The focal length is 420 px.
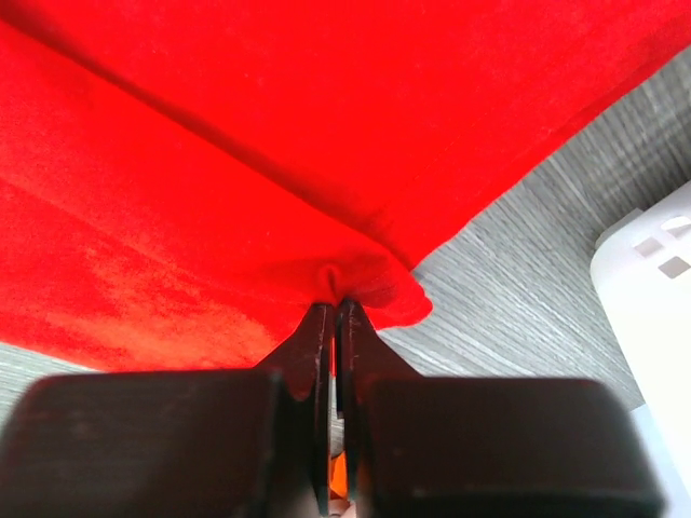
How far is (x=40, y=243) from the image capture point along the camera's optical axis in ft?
0.390

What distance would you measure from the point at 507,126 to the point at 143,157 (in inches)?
4.01

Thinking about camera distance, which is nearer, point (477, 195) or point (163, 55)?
point (163, 55)

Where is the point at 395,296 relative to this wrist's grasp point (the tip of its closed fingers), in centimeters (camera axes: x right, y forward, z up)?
(2.0, 0.5, 0.4)

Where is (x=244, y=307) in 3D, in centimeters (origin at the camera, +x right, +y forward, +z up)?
(-3.6, 14.8, -1.7)

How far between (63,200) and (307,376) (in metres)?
0.083

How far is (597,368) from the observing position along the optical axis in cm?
23.5

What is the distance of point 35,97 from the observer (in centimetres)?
9.5

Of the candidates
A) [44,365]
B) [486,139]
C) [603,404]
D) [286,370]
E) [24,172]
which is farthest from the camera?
[44,365]

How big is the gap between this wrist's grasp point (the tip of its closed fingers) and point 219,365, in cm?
5.4

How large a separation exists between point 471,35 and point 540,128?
0.037 metres

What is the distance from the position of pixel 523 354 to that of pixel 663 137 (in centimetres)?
11.4

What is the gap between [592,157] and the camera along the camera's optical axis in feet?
0.454

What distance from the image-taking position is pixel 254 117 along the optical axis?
0.110 metres

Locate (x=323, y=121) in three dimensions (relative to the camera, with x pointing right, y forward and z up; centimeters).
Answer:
(-0.6, 11.4, 3.7)

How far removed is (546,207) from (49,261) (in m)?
0.162

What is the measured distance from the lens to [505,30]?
10.7cm

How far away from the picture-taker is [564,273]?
0.572 ft

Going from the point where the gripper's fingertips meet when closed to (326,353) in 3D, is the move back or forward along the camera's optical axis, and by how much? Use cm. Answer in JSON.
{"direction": "back", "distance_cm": 5.5}

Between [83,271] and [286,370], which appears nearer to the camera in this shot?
[286,370]

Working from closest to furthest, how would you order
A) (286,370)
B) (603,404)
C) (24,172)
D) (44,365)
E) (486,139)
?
(603,404) < (286,370) < (24,172) < (486,139) < (44,365)

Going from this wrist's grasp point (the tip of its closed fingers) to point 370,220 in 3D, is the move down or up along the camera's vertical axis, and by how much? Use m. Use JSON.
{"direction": "up", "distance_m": 0.030}

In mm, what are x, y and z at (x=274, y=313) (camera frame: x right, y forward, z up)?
(-26, 153, -20)

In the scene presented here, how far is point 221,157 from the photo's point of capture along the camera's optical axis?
0.113 metres

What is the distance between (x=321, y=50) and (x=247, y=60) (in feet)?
0.059

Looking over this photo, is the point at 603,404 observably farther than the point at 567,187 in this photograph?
No

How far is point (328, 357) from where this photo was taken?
0.094m
